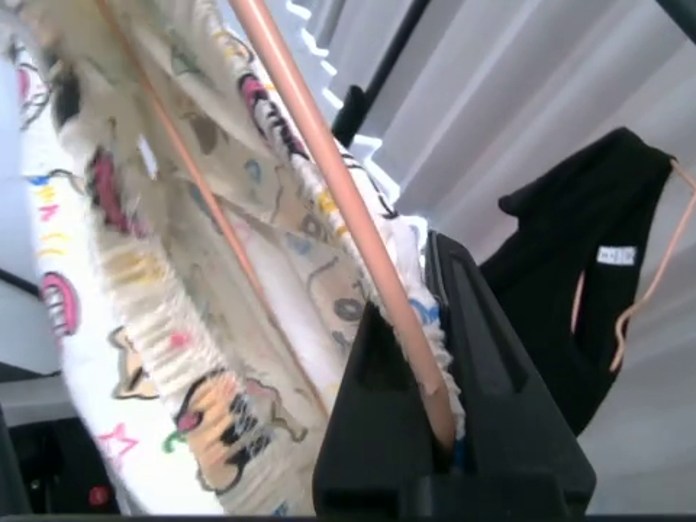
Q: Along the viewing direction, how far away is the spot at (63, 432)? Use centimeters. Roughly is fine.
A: 87 centimeters
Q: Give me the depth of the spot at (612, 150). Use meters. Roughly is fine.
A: 0.55 meters
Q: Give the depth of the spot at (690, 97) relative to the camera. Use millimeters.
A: 845 millimeters
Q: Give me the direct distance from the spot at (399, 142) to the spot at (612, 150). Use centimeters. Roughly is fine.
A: 111 centimeters
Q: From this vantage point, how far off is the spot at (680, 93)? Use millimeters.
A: 859 millimeters
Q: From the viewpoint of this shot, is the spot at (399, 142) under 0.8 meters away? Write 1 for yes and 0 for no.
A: 0
